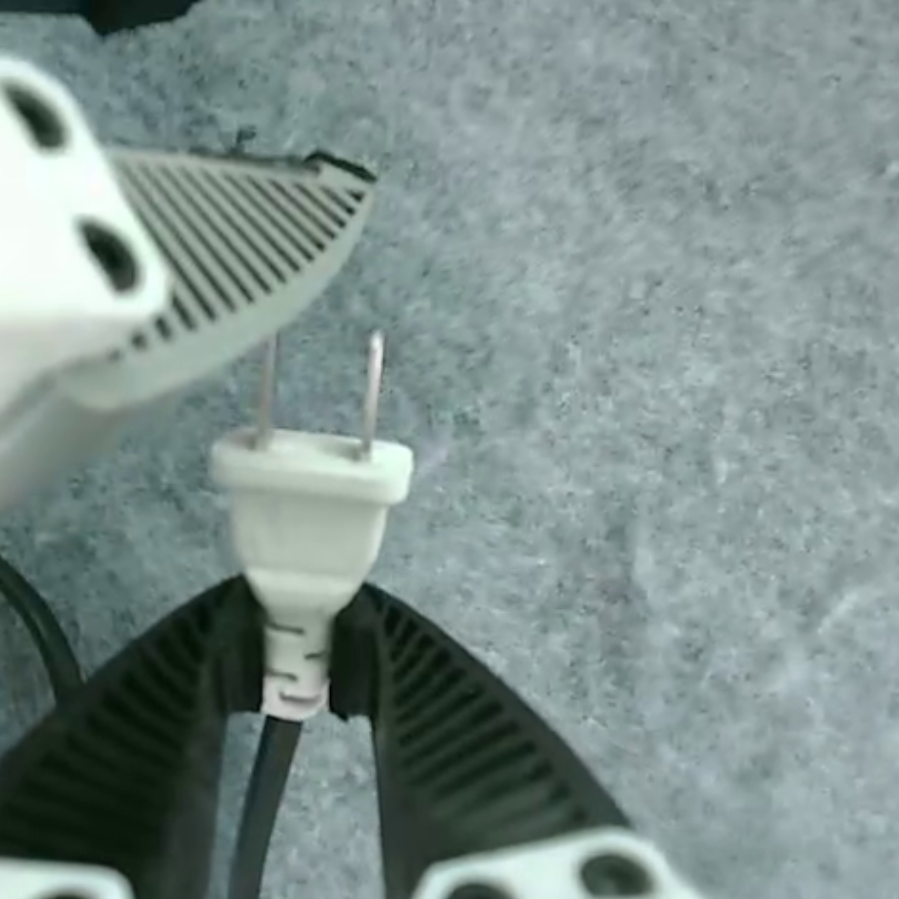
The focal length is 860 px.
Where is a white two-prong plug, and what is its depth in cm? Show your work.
Pixel: (313, 496)
Edge pixels: (233, 542), (387, 509)
Apparent size = √((387 − 233)² + (542 − 509)²) = 157 px
Actual size ≈ 2.2 cm
Depth = focal length × actual size / apparent size = 860 × 2.2 / 157 = 12.1 cm
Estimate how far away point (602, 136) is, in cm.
22.8
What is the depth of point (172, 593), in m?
0.188
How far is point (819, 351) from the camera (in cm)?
21.9
